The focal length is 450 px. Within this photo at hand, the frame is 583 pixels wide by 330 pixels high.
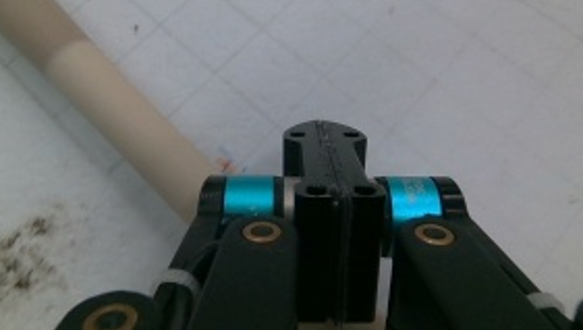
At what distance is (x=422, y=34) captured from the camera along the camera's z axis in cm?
13.0

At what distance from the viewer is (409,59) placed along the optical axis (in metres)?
0.127

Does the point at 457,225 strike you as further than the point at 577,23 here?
No

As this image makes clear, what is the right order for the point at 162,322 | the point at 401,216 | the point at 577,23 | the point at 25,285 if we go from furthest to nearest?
the point at 577,23, the point at 25,285, the point at 401,216, the point at 162,322

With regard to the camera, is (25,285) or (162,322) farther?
(25,285)

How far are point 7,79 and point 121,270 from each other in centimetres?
6.6

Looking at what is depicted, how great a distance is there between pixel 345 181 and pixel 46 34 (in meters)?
0.097

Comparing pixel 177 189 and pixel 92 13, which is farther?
pixel 92 13

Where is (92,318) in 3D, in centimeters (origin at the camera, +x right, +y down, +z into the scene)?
(-2.5, 1.9, 5.6)

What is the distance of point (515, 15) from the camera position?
132mm

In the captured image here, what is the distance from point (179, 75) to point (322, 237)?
0.071 meters

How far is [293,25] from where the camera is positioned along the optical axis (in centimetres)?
13.0

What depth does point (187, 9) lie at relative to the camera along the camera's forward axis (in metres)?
0.132

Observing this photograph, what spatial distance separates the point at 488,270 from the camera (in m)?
0.064

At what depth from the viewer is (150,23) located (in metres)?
0.130

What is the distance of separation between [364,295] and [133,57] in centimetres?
9.2

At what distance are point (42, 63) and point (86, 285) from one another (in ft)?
0.204

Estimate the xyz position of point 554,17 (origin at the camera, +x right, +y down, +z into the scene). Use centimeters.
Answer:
(7.7, -4.3, 13.1)

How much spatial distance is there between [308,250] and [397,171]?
49 mm

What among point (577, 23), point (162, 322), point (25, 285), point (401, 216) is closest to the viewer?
point (162, 322)

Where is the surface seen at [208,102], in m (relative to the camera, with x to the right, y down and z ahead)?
(-0.023, -0.017, 0.123)

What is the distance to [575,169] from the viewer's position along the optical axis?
11.8 cm

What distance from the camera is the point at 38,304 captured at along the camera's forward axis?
0.352 ft
